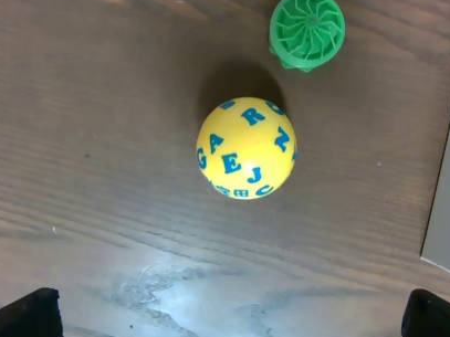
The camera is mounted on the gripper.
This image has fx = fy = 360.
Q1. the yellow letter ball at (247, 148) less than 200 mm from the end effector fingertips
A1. Yes.

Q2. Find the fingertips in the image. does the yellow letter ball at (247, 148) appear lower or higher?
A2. Higher.

